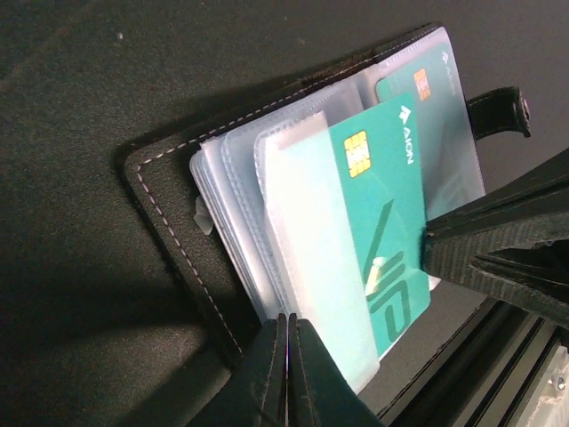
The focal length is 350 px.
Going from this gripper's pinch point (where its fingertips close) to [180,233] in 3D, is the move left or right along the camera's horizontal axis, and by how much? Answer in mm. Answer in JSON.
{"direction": "left", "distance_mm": 27}

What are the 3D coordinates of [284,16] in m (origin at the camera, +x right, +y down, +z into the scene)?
(0.000, -0.062, 0.107)

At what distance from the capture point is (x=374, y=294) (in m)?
0.11

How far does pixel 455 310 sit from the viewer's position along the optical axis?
0.18m

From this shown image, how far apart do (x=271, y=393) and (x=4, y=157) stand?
68 millimetres

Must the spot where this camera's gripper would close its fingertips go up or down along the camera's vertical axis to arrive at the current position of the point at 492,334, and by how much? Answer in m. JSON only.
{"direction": "down", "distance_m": 0.045}

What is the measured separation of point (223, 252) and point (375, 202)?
4.7 cm

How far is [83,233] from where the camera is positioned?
0.07 meters

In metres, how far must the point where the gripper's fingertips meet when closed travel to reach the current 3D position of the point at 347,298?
0.02

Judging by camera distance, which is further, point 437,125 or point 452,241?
point 437,125

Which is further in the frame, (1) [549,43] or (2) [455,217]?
(1) [549,43]

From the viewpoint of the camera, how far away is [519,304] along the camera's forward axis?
0.12m

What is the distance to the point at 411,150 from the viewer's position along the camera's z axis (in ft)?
0.38

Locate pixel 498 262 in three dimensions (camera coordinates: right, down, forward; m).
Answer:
(0.078, 0.017, 0.126)

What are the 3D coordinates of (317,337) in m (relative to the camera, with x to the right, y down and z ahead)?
(0.007, 0.027, 0.078)

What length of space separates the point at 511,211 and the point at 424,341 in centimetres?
7.5

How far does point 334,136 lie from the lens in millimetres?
92

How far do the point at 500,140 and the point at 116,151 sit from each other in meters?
0.21

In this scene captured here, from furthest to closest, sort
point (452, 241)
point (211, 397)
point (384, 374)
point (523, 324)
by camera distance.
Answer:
point (523, 324) > point (384, 374) > point (452, 241) > point (211, 397)

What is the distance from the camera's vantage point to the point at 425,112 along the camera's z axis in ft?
0.45

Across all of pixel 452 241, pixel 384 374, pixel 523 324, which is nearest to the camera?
pixel 452 241

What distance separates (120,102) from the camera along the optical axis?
79mm

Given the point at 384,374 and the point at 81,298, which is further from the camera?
the point at 384,374

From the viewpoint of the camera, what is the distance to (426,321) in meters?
0.16

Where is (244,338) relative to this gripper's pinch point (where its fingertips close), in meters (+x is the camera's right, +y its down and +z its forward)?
(-0.012, 0.002, 0.005)

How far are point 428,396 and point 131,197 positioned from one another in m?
0.19

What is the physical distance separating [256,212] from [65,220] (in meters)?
0.04
